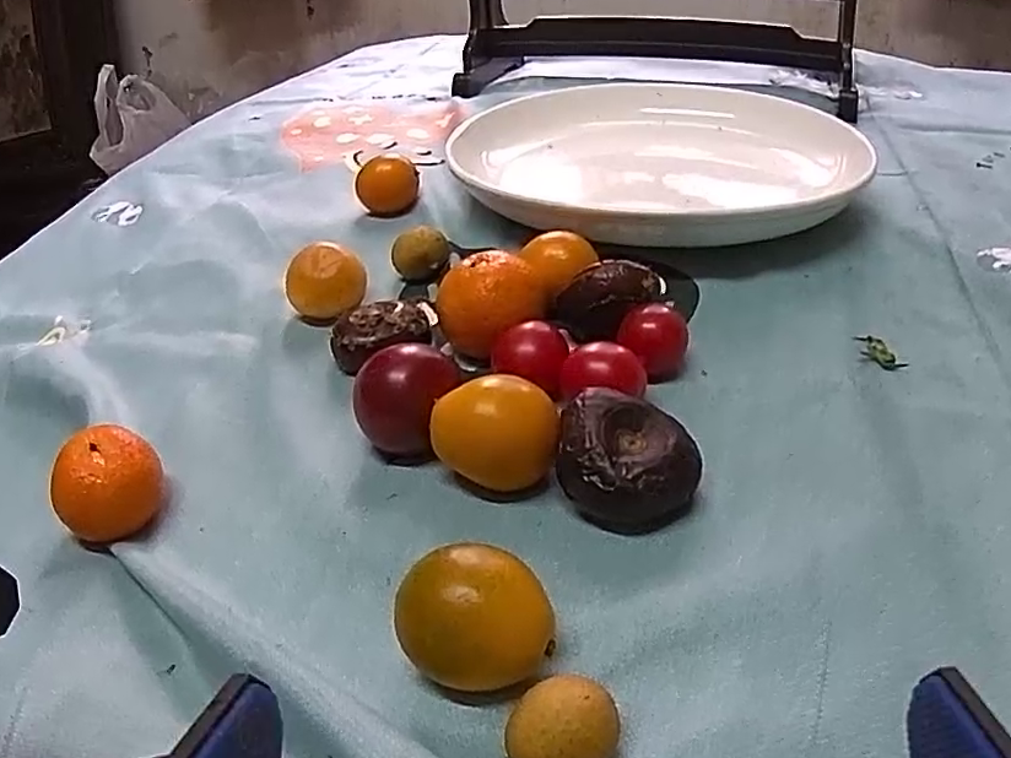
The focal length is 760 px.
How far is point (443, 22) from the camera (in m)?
1.217
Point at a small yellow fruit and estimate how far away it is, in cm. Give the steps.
Position in the image: (562, 734)
Edges: (504, 731), (620, 731)
Apparent size = 620 - 504 = 116 px
Real size ≈ 2.7 cm
Depth = focal length * real size / apparent size = 760 * 2.7 / 116 = 17.7 cm
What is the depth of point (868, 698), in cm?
18.0
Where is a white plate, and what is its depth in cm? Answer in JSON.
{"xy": [617, 163], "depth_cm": 45.6}
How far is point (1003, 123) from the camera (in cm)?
53.8
